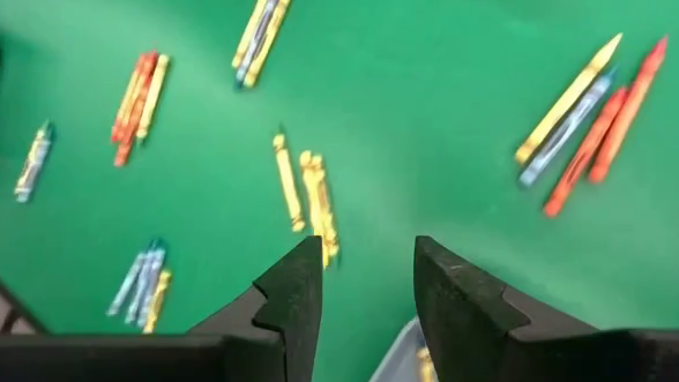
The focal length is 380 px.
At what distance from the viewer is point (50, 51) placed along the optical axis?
399 millimetres

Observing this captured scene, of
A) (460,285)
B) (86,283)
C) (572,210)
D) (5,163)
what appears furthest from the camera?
(5,163)

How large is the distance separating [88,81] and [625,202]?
478mm

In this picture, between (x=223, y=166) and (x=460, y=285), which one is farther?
(x=223, y=166)

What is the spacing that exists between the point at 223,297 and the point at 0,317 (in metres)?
0.317

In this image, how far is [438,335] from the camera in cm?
9.0

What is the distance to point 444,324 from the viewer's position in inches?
3.37

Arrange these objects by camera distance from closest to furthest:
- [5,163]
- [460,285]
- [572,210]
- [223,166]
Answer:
1. [460,285]
2. [572,210]
3. [223,166]
4. [5,163]

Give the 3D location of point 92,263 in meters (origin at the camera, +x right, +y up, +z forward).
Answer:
(-0.260, -0.077, 0.392)

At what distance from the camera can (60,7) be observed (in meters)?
0.391

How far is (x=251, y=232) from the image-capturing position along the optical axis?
0.328 m

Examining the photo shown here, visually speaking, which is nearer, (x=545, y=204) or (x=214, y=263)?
(x=545, y=204)

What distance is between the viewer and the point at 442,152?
0.896 feet

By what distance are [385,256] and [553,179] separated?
129 mm

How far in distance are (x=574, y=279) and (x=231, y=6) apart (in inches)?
13.42

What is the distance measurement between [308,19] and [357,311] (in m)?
0.237

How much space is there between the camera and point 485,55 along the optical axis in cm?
26.1

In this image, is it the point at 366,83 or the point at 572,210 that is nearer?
the point at 572,210

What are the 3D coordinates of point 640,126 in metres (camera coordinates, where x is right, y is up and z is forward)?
(0.188, 0.040, 0.234)

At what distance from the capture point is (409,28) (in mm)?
277

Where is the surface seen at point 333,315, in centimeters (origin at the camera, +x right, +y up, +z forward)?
(-0.5, -10.1, 30.5)

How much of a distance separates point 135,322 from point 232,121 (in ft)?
0.740

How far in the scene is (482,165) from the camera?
26.5cm
